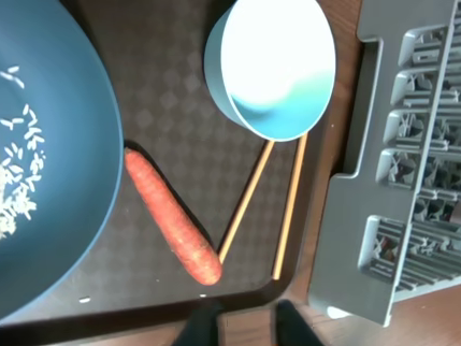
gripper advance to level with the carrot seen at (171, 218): 16.1 cm
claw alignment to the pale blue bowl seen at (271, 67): Right by 2.3 cm, then up by 3.7 cm
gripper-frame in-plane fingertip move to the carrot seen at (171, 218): Left by 5.7 cm, then down by 6.2 cm
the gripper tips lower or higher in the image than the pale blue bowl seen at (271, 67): Lower
